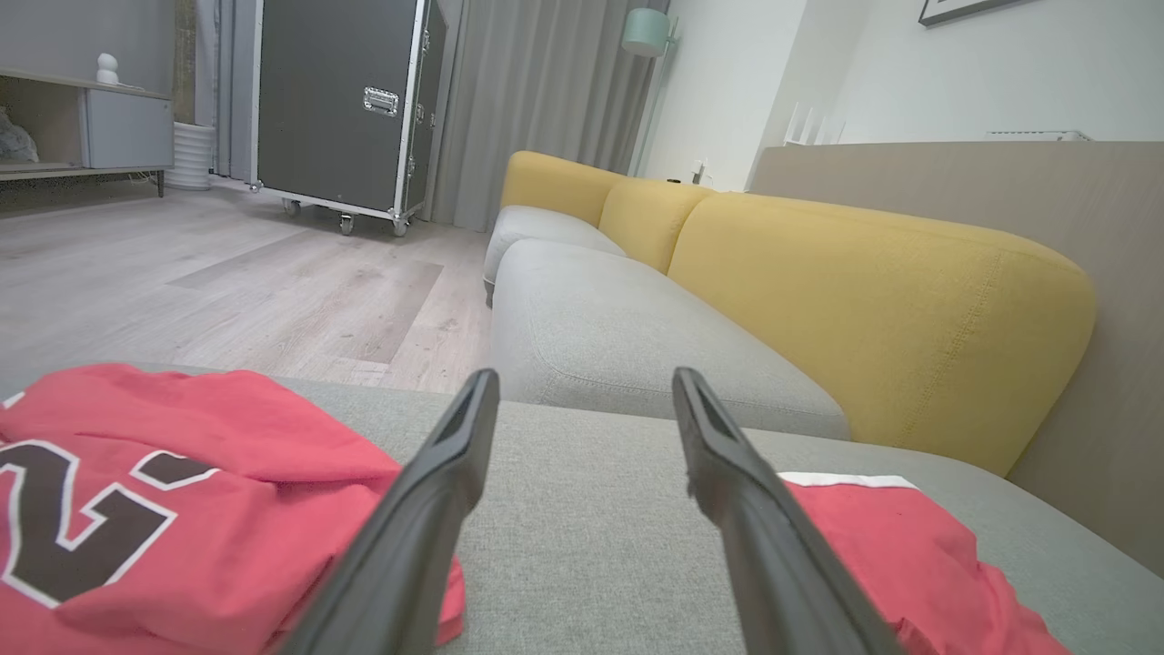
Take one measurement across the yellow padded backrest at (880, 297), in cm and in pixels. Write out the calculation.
Physical size ~ 40.8 cm
Opposite edges: (850, 426), (900, 216)
Apparent size = sqrt((900 - 850)**2 + (426 - 216)**2) = 216 px
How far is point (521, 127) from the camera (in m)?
3.271
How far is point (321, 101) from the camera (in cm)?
207.2
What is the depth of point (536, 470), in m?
0.312
